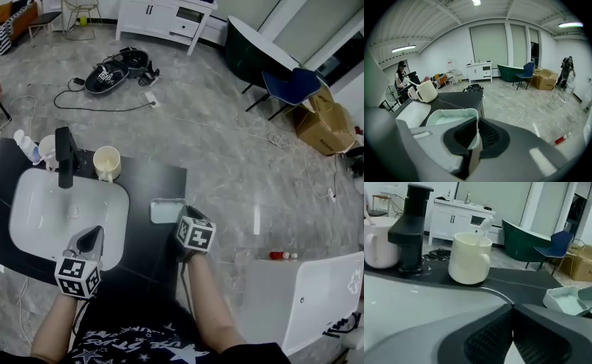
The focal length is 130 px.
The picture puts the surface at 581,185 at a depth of 2.28 m.
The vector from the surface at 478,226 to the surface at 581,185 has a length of 3.09 m.
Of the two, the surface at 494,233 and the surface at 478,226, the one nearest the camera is the surface at 478,226.
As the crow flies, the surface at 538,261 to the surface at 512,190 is 1.68 m.
